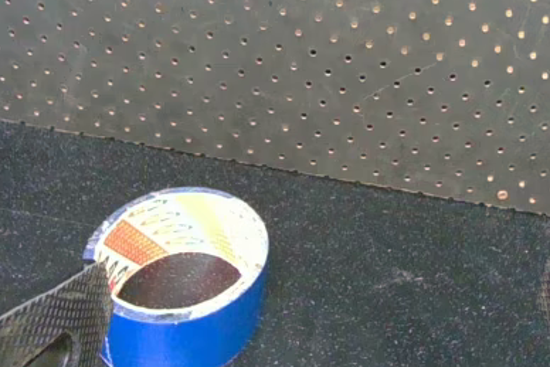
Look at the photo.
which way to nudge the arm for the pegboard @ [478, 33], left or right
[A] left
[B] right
[B] right
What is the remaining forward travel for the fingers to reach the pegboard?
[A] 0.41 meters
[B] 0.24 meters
[B] 0.24 meters
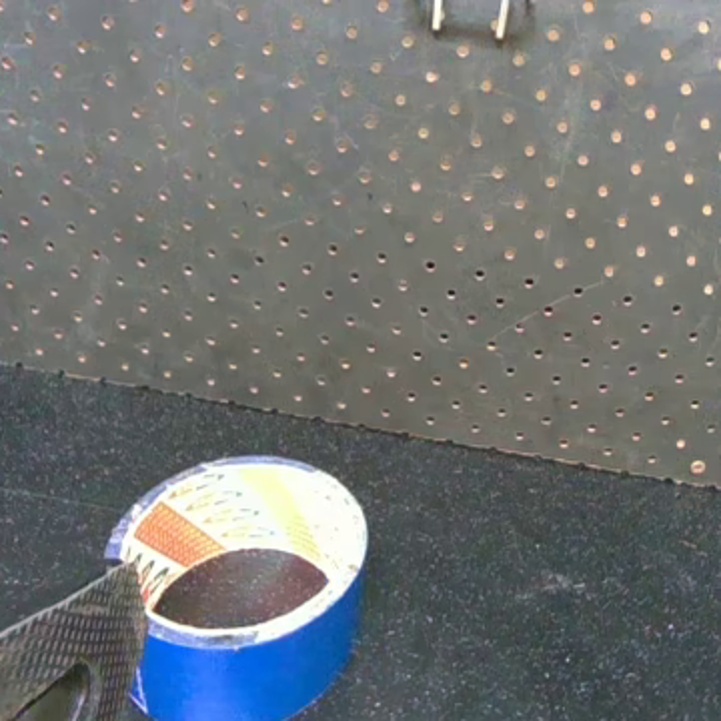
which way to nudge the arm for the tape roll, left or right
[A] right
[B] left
[B] left
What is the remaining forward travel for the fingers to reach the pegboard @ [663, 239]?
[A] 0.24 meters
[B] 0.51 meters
[A] 0.24 meters
